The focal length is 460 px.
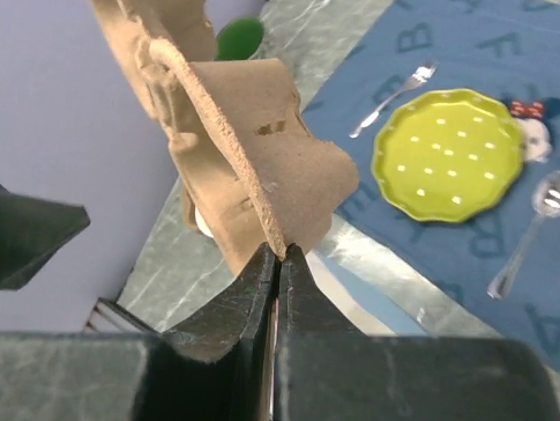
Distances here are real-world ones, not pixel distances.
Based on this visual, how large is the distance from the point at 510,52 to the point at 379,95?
0.19 metres

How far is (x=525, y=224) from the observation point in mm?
545

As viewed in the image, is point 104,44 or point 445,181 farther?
point 104,44

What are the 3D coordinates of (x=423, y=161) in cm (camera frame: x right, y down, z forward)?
(20.2, -6.9, 63.0)

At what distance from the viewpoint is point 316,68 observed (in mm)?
788

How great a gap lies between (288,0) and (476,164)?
52.2 cm

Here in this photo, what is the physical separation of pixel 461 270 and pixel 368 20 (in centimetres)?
45.8

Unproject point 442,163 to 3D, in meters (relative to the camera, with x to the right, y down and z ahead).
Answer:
(0.224, -0.064, 0.615)

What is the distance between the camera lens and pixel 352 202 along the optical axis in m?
0.67

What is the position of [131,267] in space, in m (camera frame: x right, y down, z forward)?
(-0.287, 0.110, 0.889)

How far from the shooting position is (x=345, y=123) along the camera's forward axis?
2.352ft

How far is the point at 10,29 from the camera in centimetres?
61.4

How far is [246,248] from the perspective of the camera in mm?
200

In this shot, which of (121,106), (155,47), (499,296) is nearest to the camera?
(155,47)

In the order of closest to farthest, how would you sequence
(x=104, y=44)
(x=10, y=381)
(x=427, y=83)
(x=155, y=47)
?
(x=10, y=381) → (x=155, y=47) → (x=427, y=83) → (x=104, y=44)

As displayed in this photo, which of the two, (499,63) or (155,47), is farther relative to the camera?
(499,63)

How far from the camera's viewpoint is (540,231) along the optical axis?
1.755 feet

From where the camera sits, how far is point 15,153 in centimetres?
66.4

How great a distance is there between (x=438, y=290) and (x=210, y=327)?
543mm

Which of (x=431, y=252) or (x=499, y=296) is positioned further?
(x=431, y=252)

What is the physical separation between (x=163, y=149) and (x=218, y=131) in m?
0.77

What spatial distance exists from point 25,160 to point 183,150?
1.886 ft

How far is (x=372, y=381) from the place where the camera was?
0.03 metres
